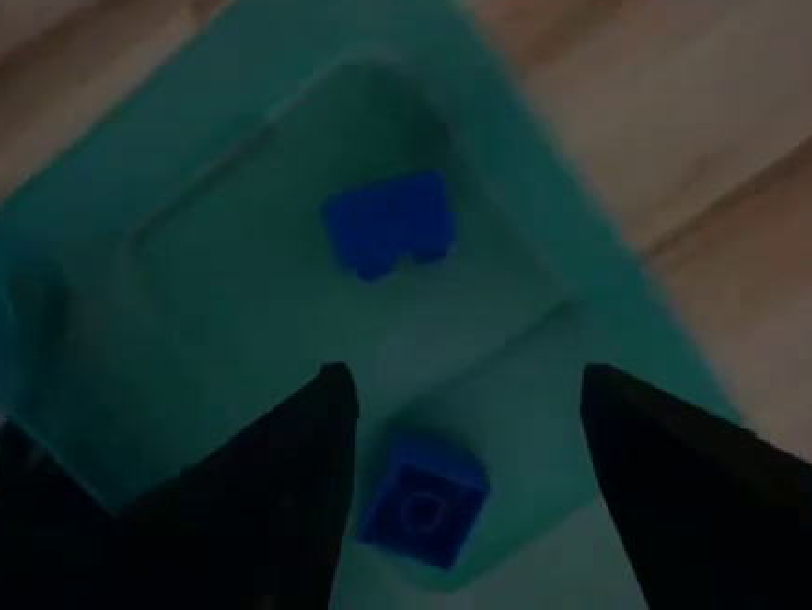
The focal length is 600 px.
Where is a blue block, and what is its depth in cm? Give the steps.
Pixel: (389, 220)
Edge pixels: (332, 243), (449, 210)
Size in the image = √((449 - 332)² + (243 - 210)²) = 122 px
True size ≈ 3.4 cm
Depth = focal length · true size / size in the image = 600 · 3.4 / 122 = 16.7 cm
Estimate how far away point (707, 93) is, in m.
0.188
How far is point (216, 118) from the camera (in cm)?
18.2
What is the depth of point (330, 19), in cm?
17.8
